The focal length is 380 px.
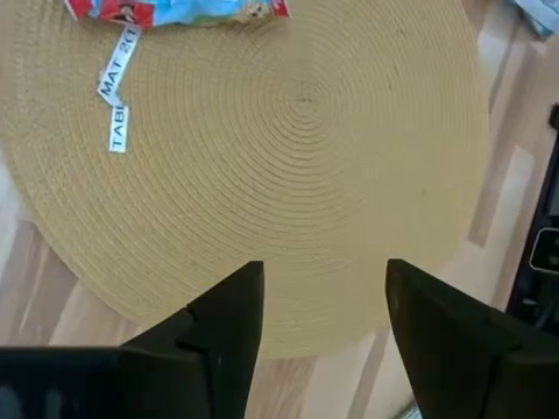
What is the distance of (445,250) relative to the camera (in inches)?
12.88

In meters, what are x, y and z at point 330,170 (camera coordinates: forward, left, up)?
(0.284, -0.038, 0.029)

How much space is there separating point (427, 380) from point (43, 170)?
22.3cm

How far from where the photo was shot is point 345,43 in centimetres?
28.9

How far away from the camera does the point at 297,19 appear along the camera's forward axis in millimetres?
274

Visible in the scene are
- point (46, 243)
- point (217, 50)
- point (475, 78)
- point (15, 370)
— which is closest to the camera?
point (15, 370)

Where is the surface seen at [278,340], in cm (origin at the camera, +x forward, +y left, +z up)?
(26.9, 0.0, -9.4)

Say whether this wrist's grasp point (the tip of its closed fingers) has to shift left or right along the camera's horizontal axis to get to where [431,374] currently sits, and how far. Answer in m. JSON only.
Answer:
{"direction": "right", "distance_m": 0.018}

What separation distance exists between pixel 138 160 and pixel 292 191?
10.5 centimetres

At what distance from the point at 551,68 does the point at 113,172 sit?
433 millimetres

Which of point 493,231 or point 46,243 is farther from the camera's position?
point 493,231

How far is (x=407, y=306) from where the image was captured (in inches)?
3.50

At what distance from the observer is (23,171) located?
213 millimetres

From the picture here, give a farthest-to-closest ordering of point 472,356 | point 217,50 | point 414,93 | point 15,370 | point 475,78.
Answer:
1. point 475,78
2. point 414,93
3. point 217,50
4. point 472,356
5. point 15,370

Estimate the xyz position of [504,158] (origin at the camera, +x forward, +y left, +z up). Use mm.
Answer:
(356, -219, 49)

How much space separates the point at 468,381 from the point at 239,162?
0.697ft

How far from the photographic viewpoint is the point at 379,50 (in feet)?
0.985

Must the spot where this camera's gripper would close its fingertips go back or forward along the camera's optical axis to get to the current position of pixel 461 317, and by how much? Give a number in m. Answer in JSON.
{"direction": "back", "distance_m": 0.040}

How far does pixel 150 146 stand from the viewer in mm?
238

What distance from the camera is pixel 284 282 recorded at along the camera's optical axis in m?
0.271

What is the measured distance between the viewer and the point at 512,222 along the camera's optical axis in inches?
14.25

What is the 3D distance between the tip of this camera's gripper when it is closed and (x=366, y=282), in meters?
0.199

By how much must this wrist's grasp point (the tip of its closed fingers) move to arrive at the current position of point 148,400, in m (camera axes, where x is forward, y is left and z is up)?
(-0.069, 0.028, 0.000)

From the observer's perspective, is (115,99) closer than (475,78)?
Yes

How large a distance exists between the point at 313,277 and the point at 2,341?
19.2 centimetres

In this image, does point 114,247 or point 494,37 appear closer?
point 114,247

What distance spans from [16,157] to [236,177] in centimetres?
12.5
